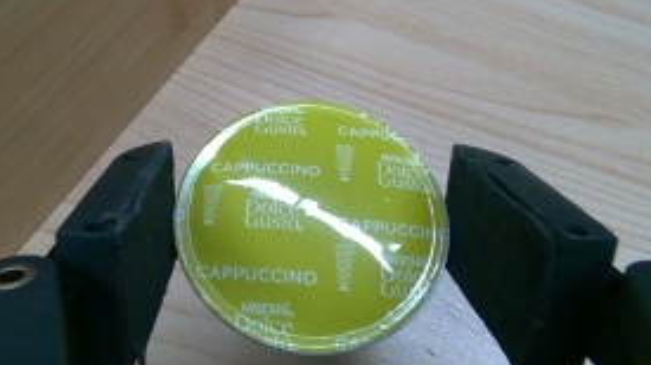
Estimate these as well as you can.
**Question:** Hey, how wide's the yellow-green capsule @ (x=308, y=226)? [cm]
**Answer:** approximately 4.5 centimetres

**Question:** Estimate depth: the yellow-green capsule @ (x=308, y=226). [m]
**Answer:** approximately 0.085 metres

